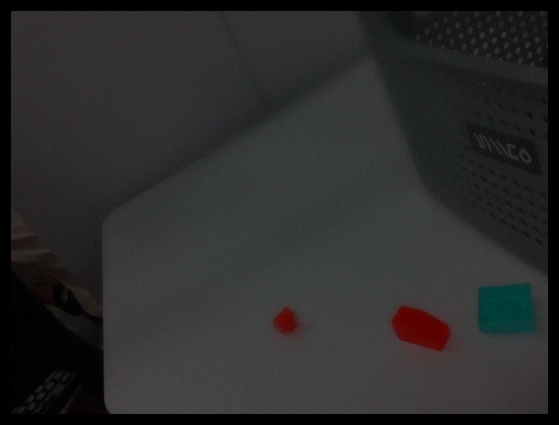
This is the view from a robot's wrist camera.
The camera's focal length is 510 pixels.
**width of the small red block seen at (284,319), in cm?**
1.8 centimetres

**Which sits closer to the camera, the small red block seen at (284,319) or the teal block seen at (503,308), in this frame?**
the teal block

